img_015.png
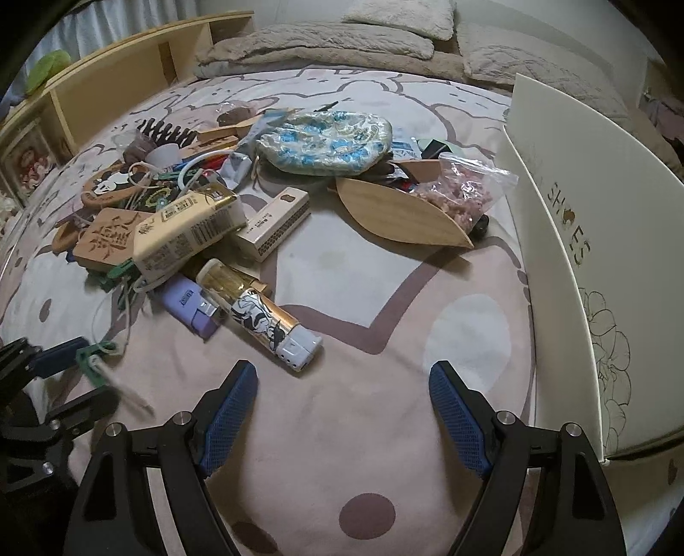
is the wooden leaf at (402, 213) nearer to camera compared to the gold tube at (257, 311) nope
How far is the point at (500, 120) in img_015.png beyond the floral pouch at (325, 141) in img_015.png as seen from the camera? approximately 15.9 cm
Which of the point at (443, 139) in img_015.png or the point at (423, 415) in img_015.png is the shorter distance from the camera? the point at (423, 415) in img_015.png
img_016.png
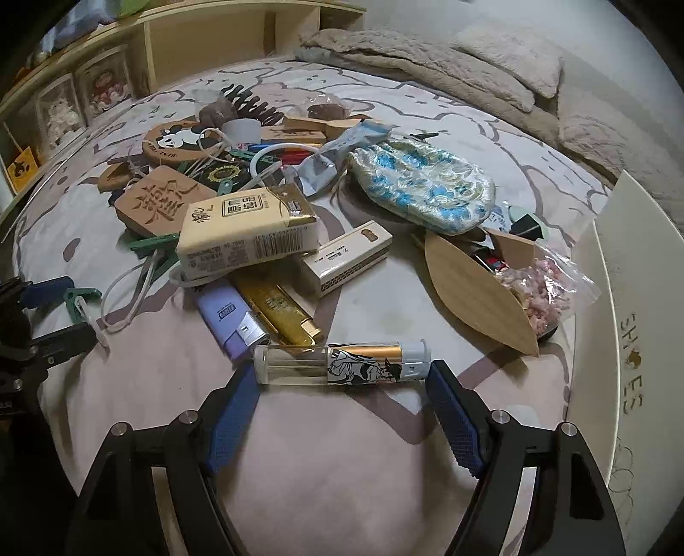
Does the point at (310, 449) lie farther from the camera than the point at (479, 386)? nope
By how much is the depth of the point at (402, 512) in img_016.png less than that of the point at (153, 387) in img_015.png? 2.9 cm
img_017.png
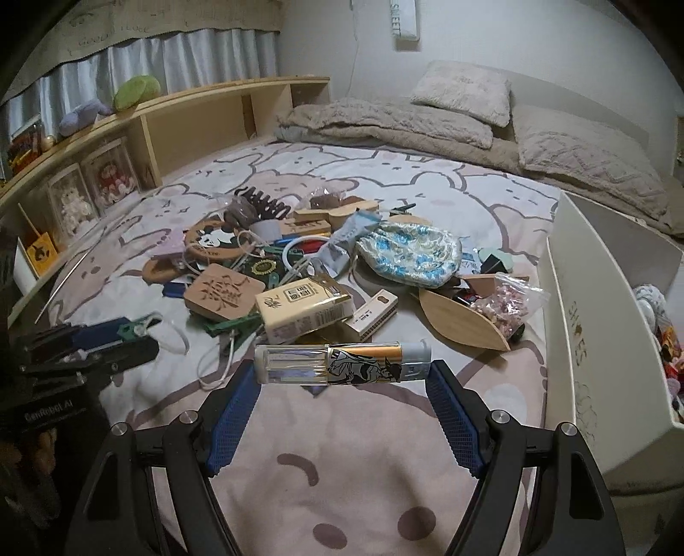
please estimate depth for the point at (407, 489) approximately 12.9 cm
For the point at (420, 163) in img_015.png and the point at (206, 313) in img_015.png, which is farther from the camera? the point at (420, 163) in img_015.png
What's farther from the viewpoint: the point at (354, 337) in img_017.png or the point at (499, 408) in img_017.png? the point at (354, 337) in img_017.png
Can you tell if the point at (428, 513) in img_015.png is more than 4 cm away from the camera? yep
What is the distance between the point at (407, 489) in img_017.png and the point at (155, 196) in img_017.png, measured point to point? approximately 82.0 cm
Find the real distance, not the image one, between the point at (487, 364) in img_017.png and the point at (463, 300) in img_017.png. approximately 7.3 cm
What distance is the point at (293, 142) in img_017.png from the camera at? approximately 93.8 cm
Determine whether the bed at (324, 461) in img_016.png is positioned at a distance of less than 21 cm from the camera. yep
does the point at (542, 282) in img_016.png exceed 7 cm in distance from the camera yep
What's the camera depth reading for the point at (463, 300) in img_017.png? approximately 24.5 cm
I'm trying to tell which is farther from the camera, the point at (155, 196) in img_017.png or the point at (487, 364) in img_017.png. the point at (155, 196) in img_017.png
